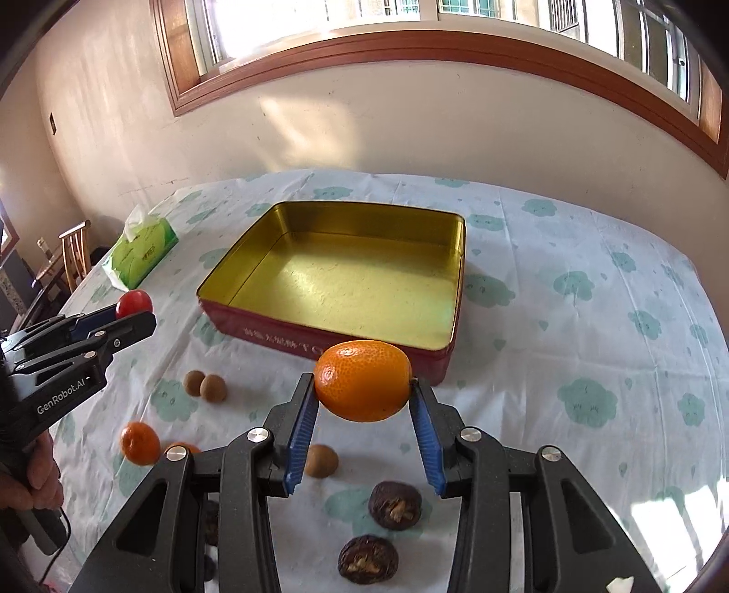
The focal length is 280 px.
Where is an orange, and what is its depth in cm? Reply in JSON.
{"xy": [360, 377], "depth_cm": 10.3}
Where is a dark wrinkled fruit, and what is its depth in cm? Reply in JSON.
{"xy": [396, 503], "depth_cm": 14.0}
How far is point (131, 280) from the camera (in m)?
0.334
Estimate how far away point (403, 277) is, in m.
0.291
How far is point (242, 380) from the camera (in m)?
0.229
